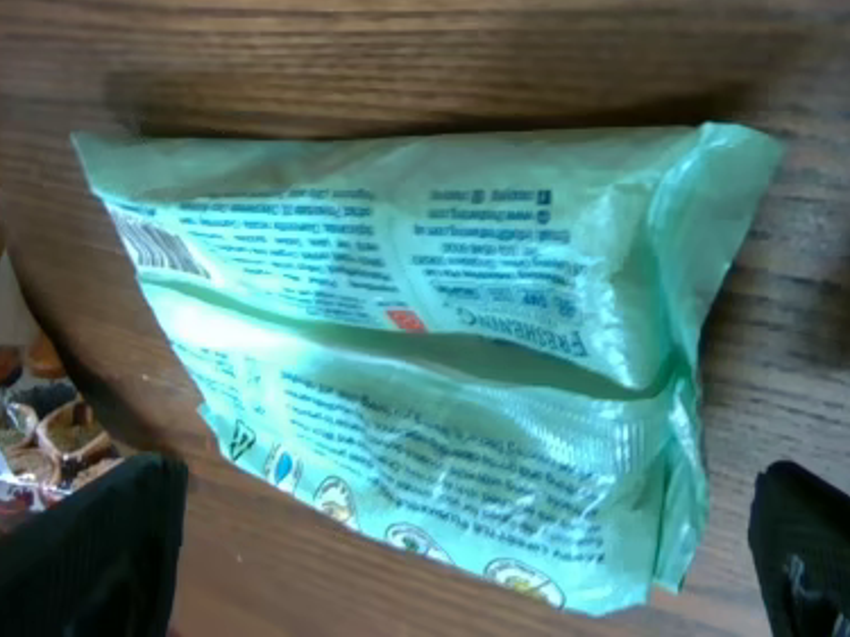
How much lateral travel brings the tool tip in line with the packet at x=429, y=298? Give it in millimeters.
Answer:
6 mm left.
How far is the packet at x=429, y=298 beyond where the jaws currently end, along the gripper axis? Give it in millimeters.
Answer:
16 mm.
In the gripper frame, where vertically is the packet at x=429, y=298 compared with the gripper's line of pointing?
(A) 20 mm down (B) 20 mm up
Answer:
B
